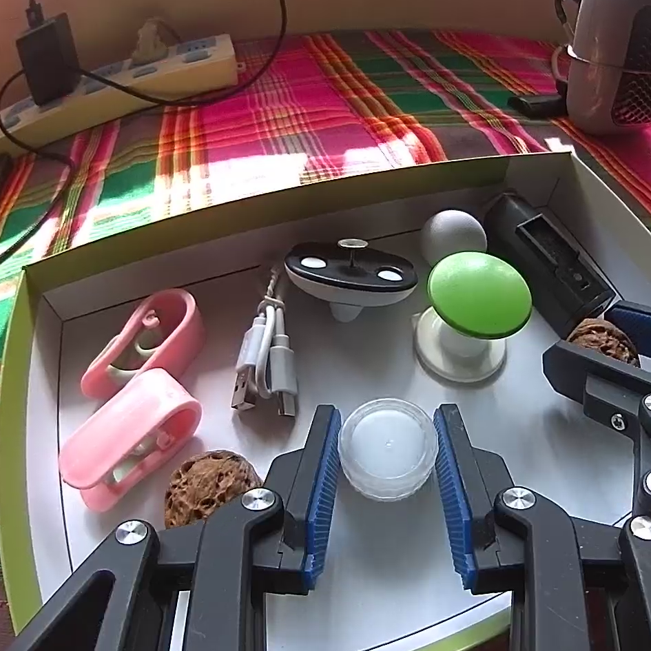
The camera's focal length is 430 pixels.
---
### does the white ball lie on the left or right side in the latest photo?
Right.

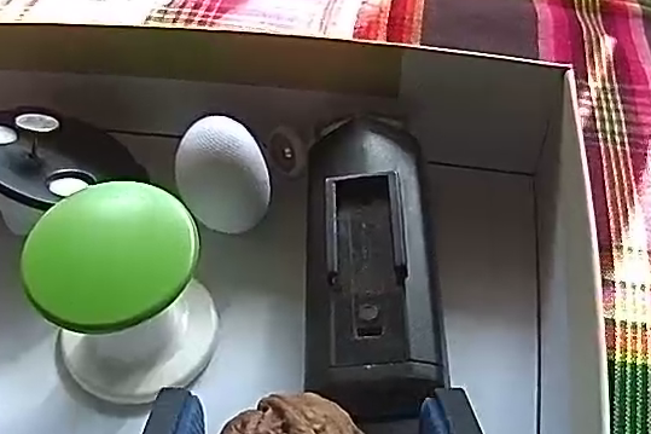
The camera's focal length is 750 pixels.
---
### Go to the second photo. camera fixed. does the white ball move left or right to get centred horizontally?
Right.

